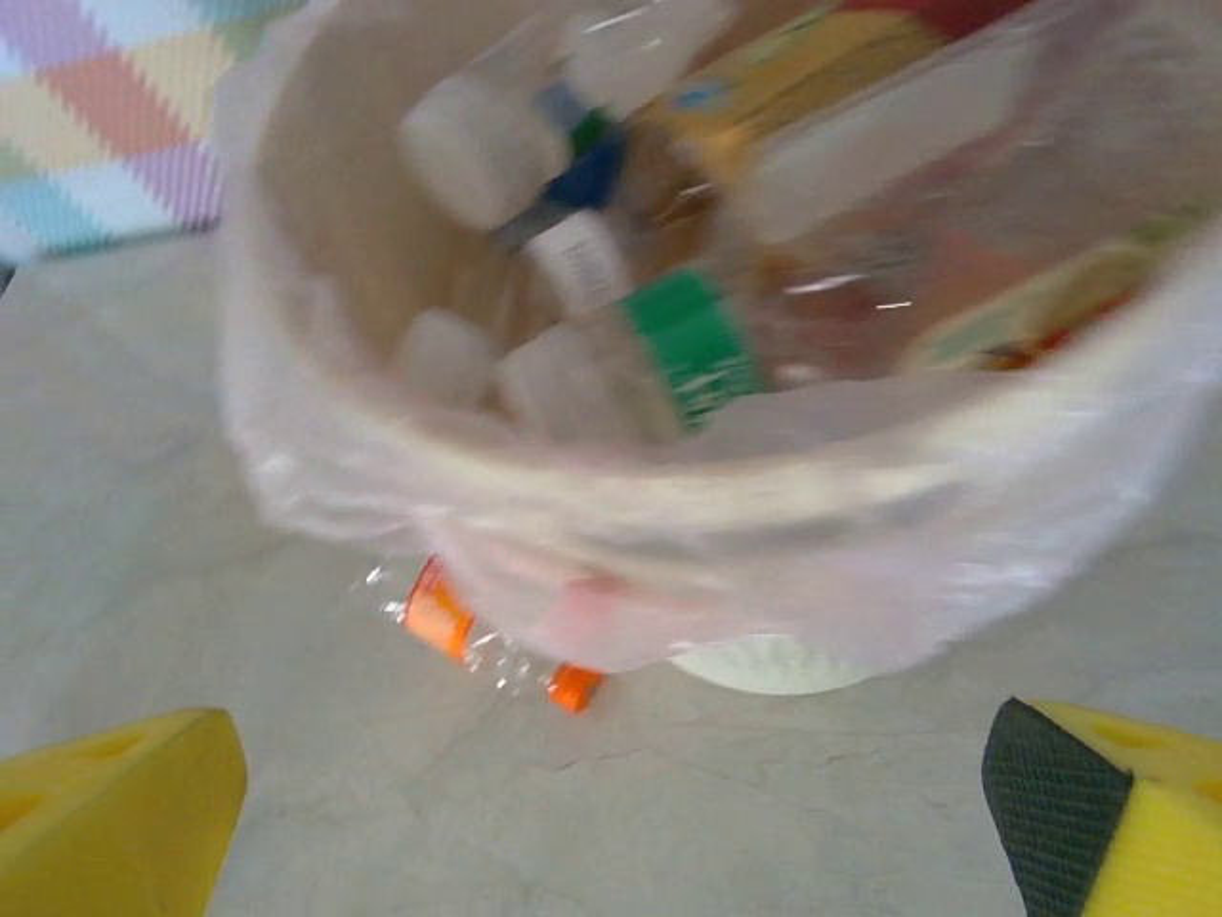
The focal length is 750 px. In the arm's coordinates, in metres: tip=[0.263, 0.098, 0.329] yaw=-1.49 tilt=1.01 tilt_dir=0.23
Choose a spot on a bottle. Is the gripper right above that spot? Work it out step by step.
Bottle: at (440, 619)
Where the gripper would land: (770, 860)
Gap right in the image ≈ -0.160 m
Gap up in the image ≈ 0.117 m
Image right, in the arm's axes = (cos(yaw), sin(yaw)) = (cos(-1.49), sin(-1.49)) = (0.081, -0.997)
Image up, in the arm's axes = (-sin(yaw), cos(yaw)) = (0.997, 0.081)
Move = gap right · image right + gap up · image up = -0.160 · (0.081, -0.997) + 0.117 · (0.997, 0.081) = (0.104, 0.169) m
Target = tip + move = (0.263, 0.098) + (0.104, 0.169) = (0.367, 0.267) m
Distance to move = √(0.104² + 0.169²) = 0.198 m
Lined up (within 0.02 m)? 0.198 ≥ 0.02, so no
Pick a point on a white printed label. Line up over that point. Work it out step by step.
White printed label: at (579, 256)
Where the gripper would land: (770, 860)
Gap right in the image ≈ -0.018 m
Gap up in the image ≈ 0.135 m
Image right, in the arm's axes = (cos(yaw), sin(yaw)) = (cos(-1.49), sin(-1.49)) = (0.081, -0.997)
Image up, in the arm's axes = (-sin(yaw), cos(yaw)) = (0.997, 0.081)
Move = gap right · image right + gap up · image up = -0.018 · (0.081, -0.997) + 0.135 · (0.997, 0.081) = (0.133, 0.029) m
Target = tip + move = (0.263, 0.098) + (0.133, 0.029) = (0.396, 0.127) m
Distance to move = √(0.133² + 0.029²) = 0.136 m
Lined up before moving (within 0.02 m)? 0.136 ≥ 0.02, so no
